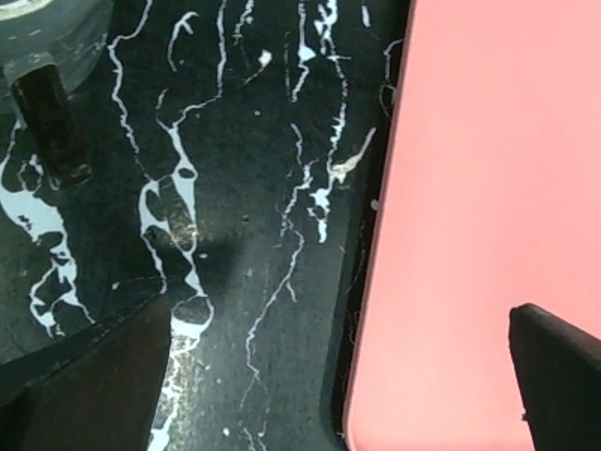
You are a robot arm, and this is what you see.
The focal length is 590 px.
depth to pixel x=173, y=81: 10.3 inches
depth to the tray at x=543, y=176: 13.4 inches
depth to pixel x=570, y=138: 13.7 inches
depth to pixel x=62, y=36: 6.8 inches
